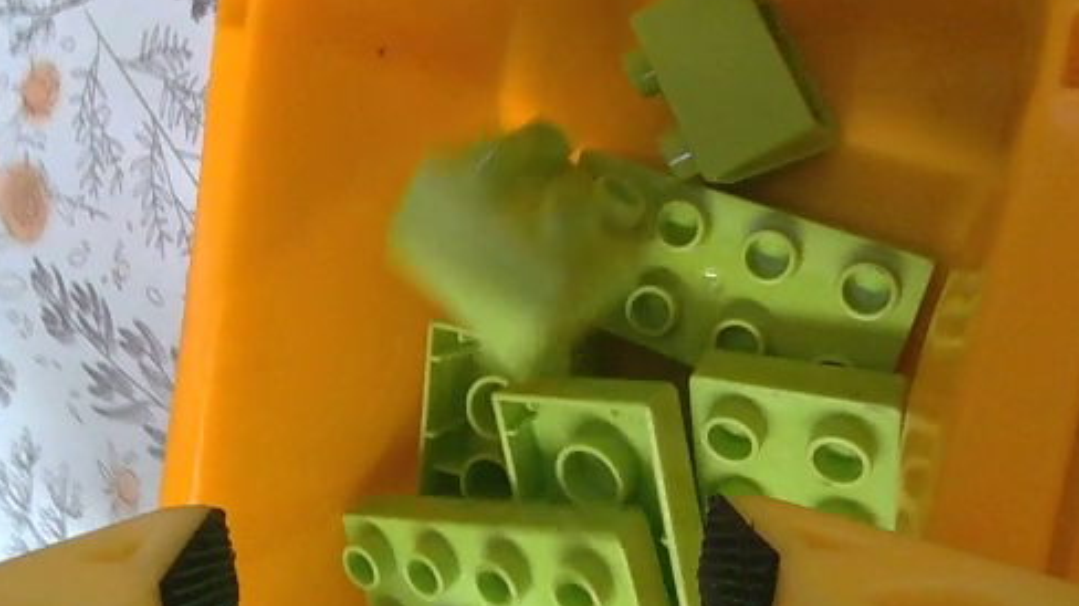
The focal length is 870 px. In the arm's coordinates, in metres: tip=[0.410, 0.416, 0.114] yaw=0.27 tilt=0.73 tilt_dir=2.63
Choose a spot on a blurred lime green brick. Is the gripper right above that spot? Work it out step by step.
Blurred lime green brick: pixel (507, 246)
Going straight down, the gripper lands at: (644, 446)
Gap right in the image ≈ -0.021 m
Gap up in the image ≈ 0.033 m
Image right, in the arm's axes = (cos(yaw), sin(yaw)) = (cos(0.27), sin(0.27)) = (0.964, 0.267)
Image up, in the arm's axes = (-sin(yaw), cos(yaw)) = (-0.267, 0.964)
Move = gap right × image right + gap up × image up = -0.021 × (0.964, 0.267) + 0.033 × (-0.267, 0.964) = (-0.029, 0.026) m
Goal = tip + move = (0.410, 0.416) + (-0.029, 0.026) = (0.381, 0.442) m
Distance to move = √((-0.029)² + 0.026²) = 0.039 m
Lined up (within 0.02 m)? 0.039 ≥ 0.02, so no
